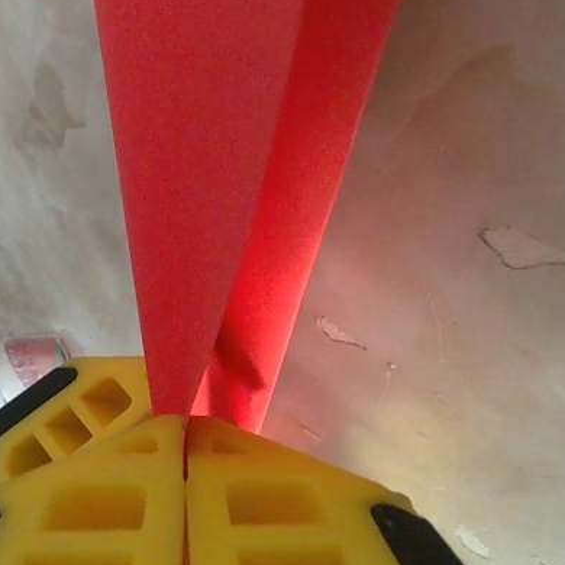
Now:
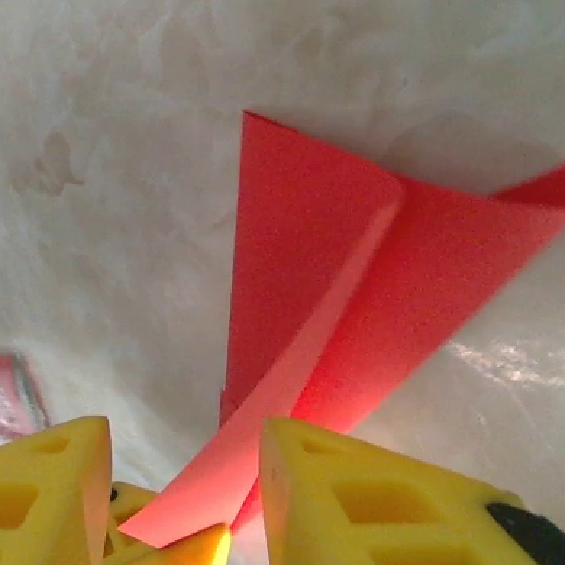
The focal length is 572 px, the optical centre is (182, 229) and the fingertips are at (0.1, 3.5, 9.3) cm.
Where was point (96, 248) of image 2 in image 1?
[112, 206]
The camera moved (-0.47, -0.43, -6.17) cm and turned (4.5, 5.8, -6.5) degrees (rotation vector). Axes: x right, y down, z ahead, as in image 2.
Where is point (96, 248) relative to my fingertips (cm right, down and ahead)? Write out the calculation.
Match in image 1: (112, 206)
Lens distortion: small
Corrected for the turn = (112, 206) rotated by (-4.5, -5.8, 6.5) degrees = (53, 240)
Parallax in x = 53 - 96 = -43 px
Pixels from centre = 53 - 182 = -129 px
Depth = (focal length * move right - pixels from centre * move ahead) / parallax = (572 * (-0.47) - (-129) * (-6.17)) / (-43) = (-268.84 - 795.93) / (-43) = -1064.77 / (-43) = 24.8 cm
Right of the camera = (x - centre x) * depth / focal length = (96 - 182) * 24.8 / 572 = -3.7 cm
Down from the camera = (y - centre y) * depth / focal length = (248 - 229) * 24.8 / 572 = 0.8 cm
From the fingertips = (right, down, depth) - fingertips = (-3.7, 0.8, 24.8) - (0.1, 3.5, 9.3) = (-3.8, -2.7, 15.5) cm
Between the fingers? no
